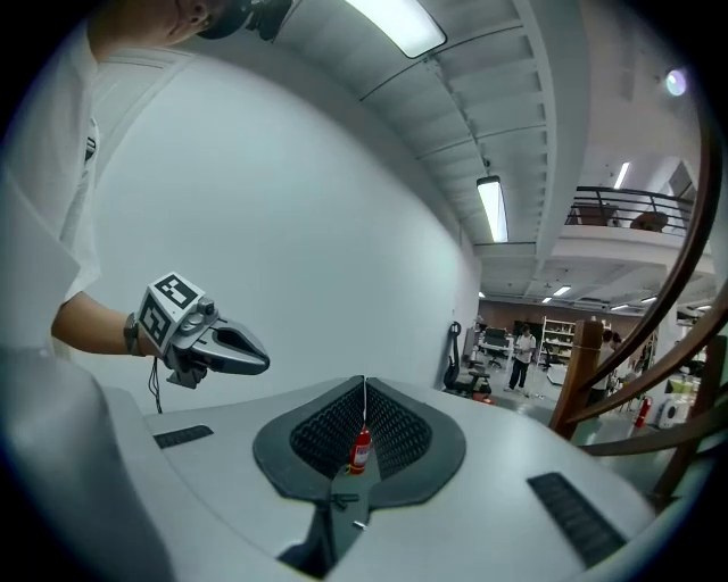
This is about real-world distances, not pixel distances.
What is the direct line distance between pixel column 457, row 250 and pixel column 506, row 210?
828 millimeters.
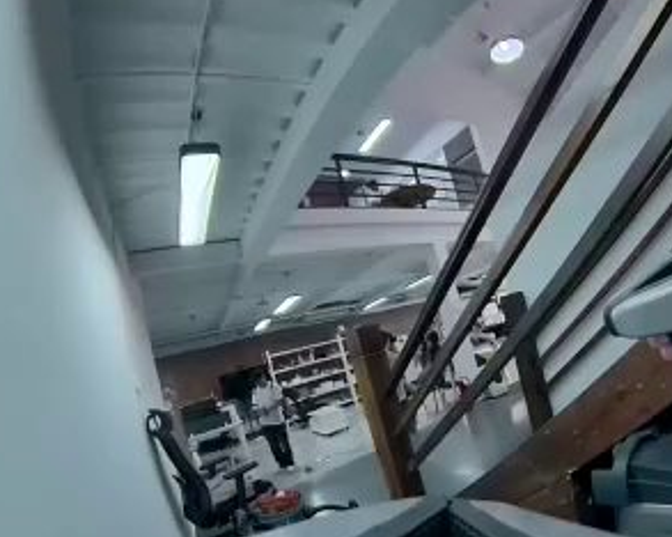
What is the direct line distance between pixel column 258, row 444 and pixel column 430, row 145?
5766 millimeters.
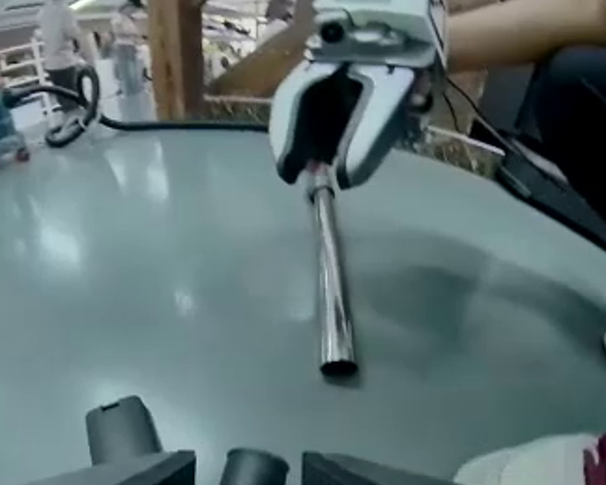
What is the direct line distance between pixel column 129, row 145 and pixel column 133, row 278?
794 millimeters.
